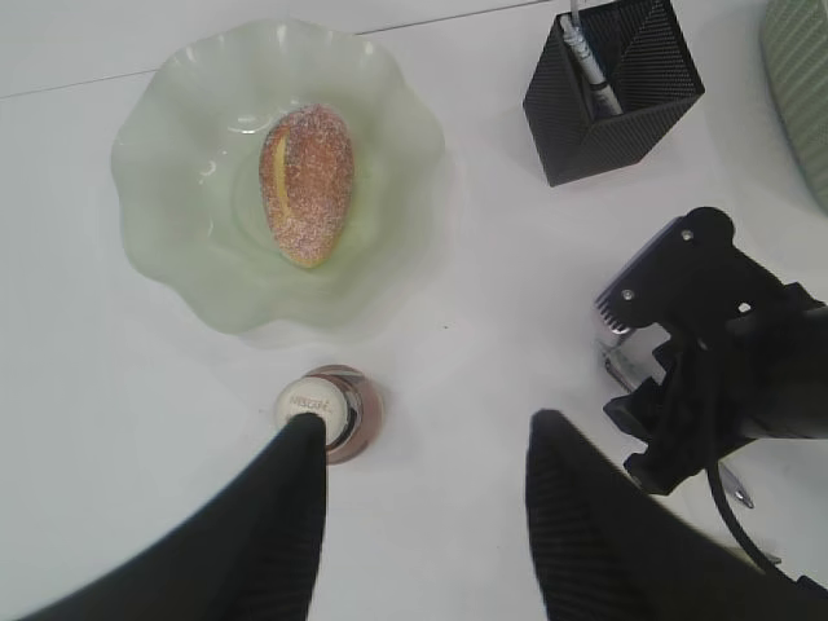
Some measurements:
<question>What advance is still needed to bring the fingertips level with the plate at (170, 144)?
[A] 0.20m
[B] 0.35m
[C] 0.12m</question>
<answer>B</answer>
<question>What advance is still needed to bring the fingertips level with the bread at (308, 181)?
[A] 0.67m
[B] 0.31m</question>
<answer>B</answer>
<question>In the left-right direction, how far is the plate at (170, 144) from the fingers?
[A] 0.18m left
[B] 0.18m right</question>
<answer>A</answer>
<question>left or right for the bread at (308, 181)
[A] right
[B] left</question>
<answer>B</answer>
